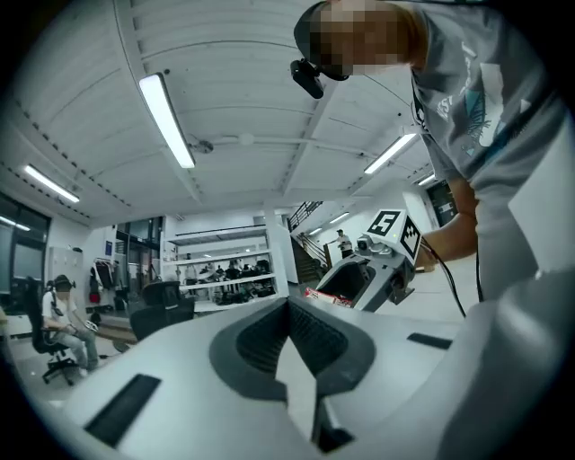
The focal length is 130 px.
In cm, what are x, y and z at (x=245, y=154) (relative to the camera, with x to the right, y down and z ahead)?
(-68.4, -126.4, 201.6)

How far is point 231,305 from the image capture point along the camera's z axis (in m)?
1.97

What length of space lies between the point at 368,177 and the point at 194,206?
14.441 feet

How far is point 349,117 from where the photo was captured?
1522mm

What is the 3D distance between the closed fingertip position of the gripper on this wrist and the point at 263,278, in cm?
231.2

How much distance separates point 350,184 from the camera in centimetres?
360.1

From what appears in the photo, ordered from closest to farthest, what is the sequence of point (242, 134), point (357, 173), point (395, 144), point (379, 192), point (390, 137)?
point (242, 134) → point (395, 144) → point (390, 137) → point (357, 173) → point (379, 192)

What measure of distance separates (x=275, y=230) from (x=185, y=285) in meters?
2.04

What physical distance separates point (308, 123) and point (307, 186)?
6.080 ft

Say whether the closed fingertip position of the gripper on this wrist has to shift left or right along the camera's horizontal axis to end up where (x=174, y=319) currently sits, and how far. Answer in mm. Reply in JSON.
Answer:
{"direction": "left", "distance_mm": 772}

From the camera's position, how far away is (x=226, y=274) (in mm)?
2161

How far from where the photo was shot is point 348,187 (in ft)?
12.32

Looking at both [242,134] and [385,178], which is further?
[385,178]

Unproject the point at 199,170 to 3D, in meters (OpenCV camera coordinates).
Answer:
(-1.569, -1.088, 2.044)

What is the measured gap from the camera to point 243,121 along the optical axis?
1.42 meters

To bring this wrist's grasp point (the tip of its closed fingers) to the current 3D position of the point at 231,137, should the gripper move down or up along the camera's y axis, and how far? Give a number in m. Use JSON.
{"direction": "up", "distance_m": 1.325}

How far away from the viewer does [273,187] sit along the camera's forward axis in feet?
10.50

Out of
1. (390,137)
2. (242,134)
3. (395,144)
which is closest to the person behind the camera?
(242,134)

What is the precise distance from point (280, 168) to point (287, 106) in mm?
1271

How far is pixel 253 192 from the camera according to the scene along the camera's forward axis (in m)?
3.13

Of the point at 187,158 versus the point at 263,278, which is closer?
the point at 187,158

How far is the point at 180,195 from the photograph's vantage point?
8.419 ft

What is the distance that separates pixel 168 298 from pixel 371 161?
3892 millimetres

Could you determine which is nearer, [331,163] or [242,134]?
[242,134]

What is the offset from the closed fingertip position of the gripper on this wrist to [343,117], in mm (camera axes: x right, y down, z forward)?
(809, -1704, 1418)

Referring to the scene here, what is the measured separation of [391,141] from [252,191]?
3207 mm

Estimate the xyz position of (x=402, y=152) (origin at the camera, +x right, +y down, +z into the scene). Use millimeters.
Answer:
(2417, -1650, 2066)
